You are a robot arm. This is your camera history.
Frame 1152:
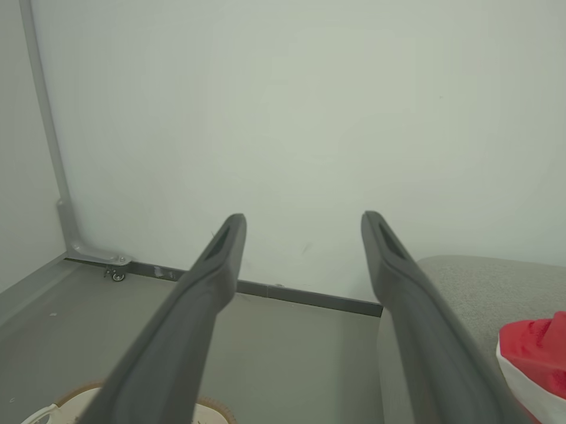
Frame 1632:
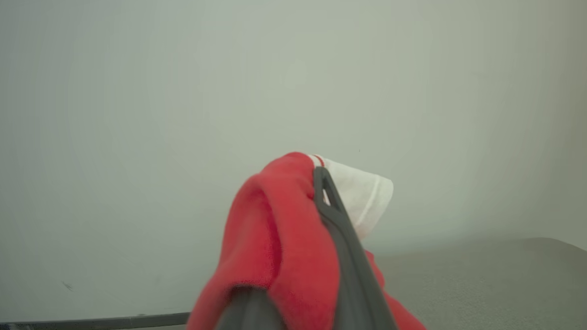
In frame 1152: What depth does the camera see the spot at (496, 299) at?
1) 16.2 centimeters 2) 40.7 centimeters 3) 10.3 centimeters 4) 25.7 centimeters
2) 40.7 centimeters
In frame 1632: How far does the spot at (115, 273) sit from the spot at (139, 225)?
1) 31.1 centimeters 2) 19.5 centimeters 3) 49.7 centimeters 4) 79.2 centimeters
2) 19.5 centimeters
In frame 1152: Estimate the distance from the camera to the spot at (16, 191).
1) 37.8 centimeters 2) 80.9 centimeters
2) 80.9 centimeters
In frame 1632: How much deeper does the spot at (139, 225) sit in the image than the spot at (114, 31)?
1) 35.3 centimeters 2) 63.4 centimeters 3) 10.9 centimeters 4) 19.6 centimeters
3) 10.9 centimeters
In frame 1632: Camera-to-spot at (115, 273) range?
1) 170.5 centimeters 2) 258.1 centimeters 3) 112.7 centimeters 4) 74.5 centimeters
4) 74.5 centimeters
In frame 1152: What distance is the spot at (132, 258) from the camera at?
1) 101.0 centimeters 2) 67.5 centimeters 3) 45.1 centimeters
1) 101.0 centimeters
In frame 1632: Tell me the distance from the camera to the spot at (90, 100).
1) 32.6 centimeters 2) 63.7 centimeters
2) 63.7 centimeters
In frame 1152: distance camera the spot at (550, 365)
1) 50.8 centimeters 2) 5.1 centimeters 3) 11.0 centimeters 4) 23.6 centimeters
4) 23.6 centimeters
